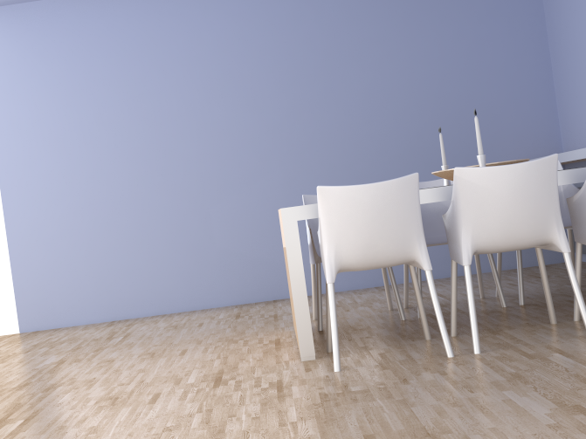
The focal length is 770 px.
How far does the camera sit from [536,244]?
136 inches

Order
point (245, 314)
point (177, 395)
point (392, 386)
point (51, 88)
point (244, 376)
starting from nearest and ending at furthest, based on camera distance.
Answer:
point (392, 386) < point (177, 395) < point (244, 376) < point (245, 314) < point (51, 88)

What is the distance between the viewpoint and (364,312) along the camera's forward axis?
494cm

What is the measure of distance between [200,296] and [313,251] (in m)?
2.04

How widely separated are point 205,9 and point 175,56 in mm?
452

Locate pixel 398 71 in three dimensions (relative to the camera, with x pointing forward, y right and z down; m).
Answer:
(6.33, 0.85, -1.20)

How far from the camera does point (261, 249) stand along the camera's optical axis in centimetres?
631

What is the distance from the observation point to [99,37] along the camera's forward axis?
625 cm

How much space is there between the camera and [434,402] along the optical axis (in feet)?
8.62

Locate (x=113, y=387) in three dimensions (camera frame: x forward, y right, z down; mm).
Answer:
(3542, -834, 778)

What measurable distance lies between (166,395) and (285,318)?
200 cm

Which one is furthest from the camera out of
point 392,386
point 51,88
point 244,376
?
point 51,88

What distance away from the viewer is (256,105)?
6.30 meters

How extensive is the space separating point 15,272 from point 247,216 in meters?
1.98

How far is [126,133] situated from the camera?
6267 millimetres

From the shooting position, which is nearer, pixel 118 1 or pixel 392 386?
pixel 392 386

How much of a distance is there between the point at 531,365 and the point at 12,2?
199 inches

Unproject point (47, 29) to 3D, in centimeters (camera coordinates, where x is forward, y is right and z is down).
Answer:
(624, -202, -157)

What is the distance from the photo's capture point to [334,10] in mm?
6313

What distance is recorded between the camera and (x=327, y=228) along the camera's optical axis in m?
3.39

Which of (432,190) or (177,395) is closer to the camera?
(177,395)

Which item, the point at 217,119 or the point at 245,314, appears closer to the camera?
the point at 245,314

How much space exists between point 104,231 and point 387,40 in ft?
9.11
